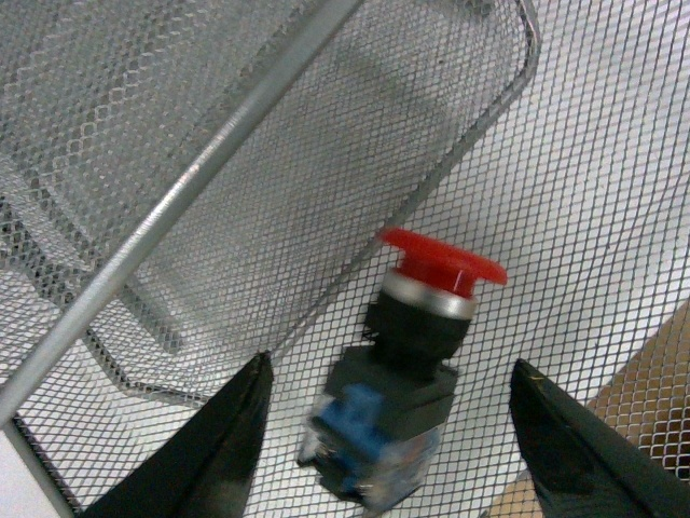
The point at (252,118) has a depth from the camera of 8.8 centimetres.
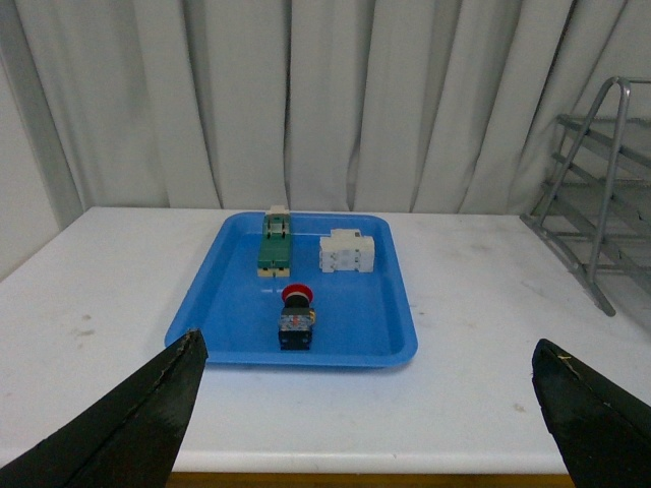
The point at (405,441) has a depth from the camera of 36.1 centimetres.
